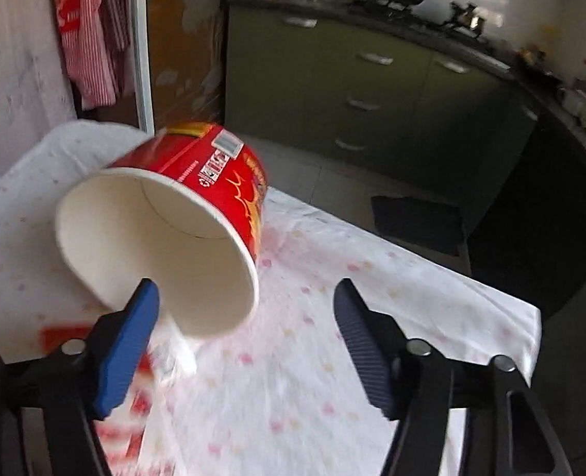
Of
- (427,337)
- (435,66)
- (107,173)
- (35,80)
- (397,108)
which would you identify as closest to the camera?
(107,173)

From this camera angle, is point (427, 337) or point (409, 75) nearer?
point (427, 337)

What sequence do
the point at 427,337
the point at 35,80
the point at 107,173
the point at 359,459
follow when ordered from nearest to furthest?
1. the point at 107,173
2. the point at 359,459
3. the point at 427,337
4. the point at 35,80

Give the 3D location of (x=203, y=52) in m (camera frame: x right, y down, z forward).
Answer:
(-0.342, -0.748, 1.087)

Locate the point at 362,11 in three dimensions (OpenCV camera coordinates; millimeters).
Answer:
(339, -950, 1088)

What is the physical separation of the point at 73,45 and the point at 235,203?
992mm

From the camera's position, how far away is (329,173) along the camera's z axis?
151.8cm

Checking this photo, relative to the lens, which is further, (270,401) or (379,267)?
(379,267)

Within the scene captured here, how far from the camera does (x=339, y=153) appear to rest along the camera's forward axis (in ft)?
4.782

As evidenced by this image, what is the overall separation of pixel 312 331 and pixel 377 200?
129.4cm

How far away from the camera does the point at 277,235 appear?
27.7 centimetres

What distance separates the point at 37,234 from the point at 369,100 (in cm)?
128.8

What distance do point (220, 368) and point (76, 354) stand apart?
0.156 meters

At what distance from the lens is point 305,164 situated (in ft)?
5.032

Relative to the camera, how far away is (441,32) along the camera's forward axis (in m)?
1.088

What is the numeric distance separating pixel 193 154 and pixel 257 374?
0.504 ft

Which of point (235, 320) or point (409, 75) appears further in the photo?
point (409, 75)

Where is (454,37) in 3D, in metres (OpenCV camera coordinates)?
(0.759, -0.840, 1.064)

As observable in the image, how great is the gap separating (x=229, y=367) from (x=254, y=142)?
1.458m

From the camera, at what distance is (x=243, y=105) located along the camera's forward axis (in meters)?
1.410

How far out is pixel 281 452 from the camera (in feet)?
0.575

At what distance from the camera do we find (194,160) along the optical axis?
6.04 inches

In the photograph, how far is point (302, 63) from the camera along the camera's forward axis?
3.902 feet
